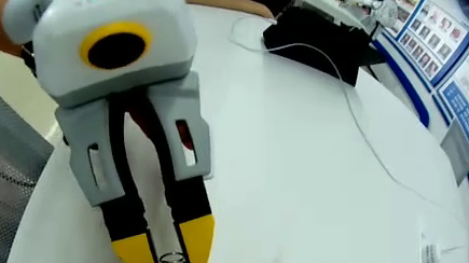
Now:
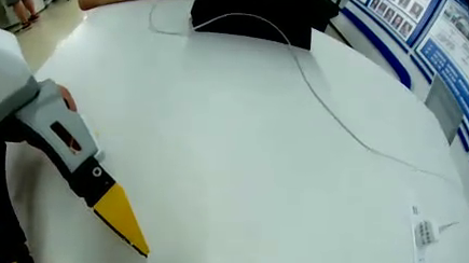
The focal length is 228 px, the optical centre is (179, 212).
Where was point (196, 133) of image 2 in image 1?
[281, 143]
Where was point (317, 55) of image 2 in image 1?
[359, 91]
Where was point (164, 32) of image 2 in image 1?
[242, 47]
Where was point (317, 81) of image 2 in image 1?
[360, 116]
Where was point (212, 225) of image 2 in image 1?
[294, 218]
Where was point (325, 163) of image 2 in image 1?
[364, 184]
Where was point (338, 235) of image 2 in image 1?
[370, 240]
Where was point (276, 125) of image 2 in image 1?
[333, 149]
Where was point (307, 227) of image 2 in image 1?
[352, 231]
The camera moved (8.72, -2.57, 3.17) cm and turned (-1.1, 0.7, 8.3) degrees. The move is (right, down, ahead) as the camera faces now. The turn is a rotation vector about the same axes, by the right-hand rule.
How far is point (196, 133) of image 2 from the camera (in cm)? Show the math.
Same point in image 1: (281, 143)
Lens distortion: too large to triangulate
Depth ≈ 21.0 cm
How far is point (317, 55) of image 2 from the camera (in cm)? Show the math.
Same point in image 1: (359, 91)
Lens distortion: too large to triangulate
Depth ≈ 29.8 cm
